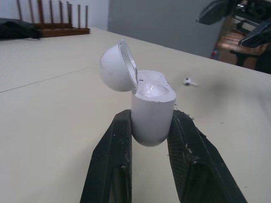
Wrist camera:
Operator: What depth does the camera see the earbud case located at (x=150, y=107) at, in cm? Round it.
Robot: 7 centimetres
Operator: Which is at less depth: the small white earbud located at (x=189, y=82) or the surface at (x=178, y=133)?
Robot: The surface at (x=178, y=133)
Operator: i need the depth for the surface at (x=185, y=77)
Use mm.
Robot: 374 millimetres
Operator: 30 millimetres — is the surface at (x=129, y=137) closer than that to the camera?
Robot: No
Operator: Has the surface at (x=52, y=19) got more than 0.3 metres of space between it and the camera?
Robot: Yes
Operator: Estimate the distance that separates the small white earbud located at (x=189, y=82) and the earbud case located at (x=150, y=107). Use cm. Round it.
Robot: 30 centimetres
